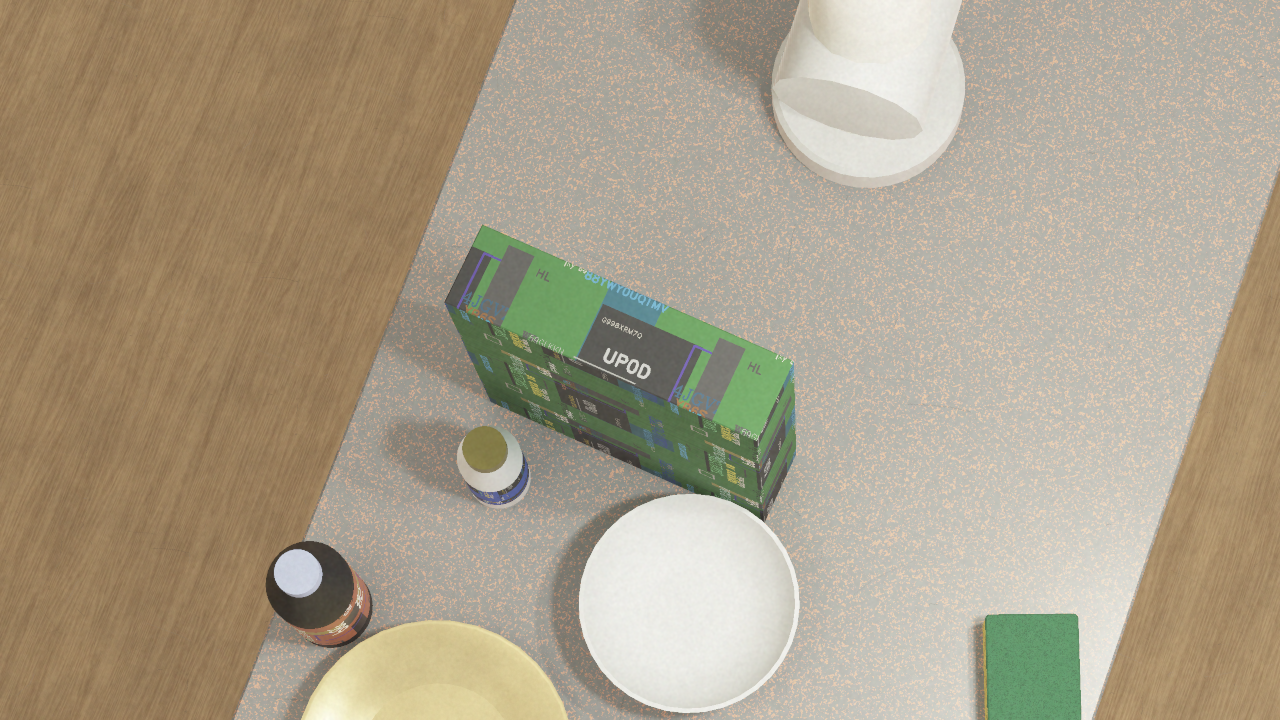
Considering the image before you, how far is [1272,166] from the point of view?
2265 millimetres

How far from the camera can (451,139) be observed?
129.21 inches

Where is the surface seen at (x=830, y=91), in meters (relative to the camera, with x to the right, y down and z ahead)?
(0.127, -0.179, 2.113)

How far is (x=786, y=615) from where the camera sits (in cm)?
217.8

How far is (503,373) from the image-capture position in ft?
6.95

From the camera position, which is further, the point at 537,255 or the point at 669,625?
the point at 669,625

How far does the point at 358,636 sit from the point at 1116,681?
1.13 meters

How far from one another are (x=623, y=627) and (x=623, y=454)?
4.75 inches

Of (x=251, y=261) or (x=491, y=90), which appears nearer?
(x=491, y=90)

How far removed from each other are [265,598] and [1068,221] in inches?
47.05

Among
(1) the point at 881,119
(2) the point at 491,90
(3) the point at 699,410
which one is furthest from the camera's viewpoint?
(2) the point at 491,90

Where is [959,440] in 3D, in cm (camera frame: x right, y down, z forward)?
(22.5, 5.7, 223.3)

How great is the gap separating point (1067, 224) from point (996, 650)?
0.32 meters

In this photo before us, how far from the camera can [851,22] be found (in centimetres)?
201.7

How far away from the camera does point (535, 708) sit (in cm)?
219.1

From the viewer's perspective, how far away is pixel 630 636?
220.5 centimetres

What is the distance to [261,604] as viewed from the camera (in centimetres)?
318.3
